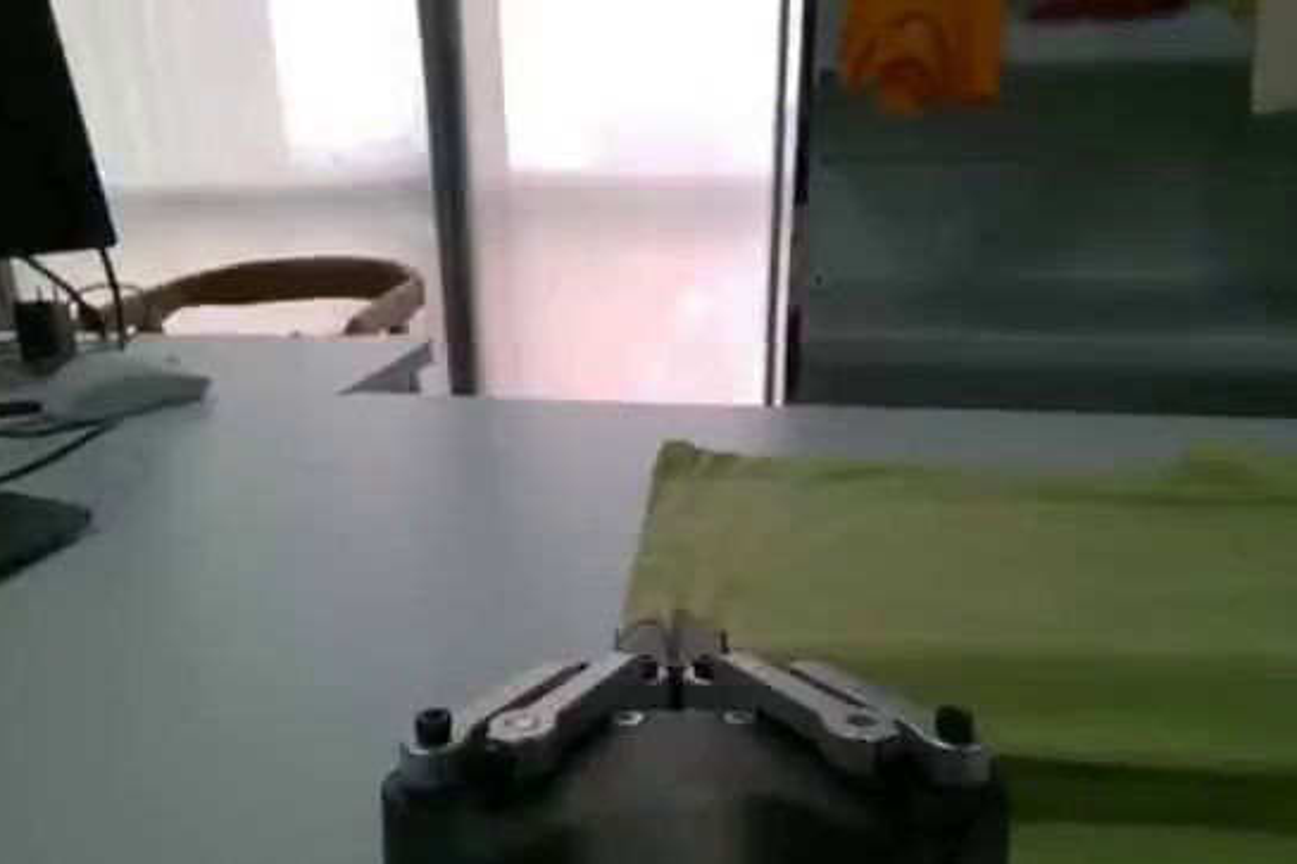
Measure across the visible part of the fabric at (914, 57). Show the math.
Real size: about 18.2 cm
Edges: (841, 57), (1003, 57)
Apparent size = 1003 - 841 = 162 px
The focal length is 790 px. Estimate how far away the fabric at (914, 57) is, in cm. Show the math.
Distance = focal length * real size / apparent size = 790 * 18.2 / 162 = 88.8 cm
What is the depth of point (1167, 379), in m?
1.29
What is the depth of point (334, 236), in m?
1.77
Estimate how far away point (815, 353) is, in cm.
104.7
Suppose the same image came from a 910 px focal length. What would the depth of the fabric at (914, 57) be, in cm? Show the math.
Distance = focal length * real size / apparent size = 910 * 18.2 / 162 = 102.2 cm
